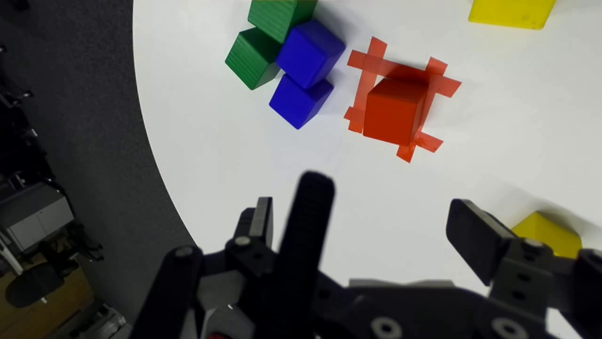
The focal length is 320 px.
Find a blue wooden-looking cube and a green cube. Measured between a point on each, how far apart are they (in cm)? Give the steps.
Blue wooden-looking cube: at (312, 50), depth ≈ 32.8 cm
Green cube: at (274, 14), depth ≈ 33.0 cm
Difference in the image plane ≈ 5.3 cm
Depth difference = 33.0 − 32.8 = 0.2 cm
Distance = √(difference in the image plane² + depth difference²) = √(5.3² + 0.2²) = 5.3 cm
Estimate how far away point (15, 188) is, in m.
3.272
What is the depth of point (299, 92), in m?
0.362
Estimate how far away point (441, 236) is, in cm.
42.3
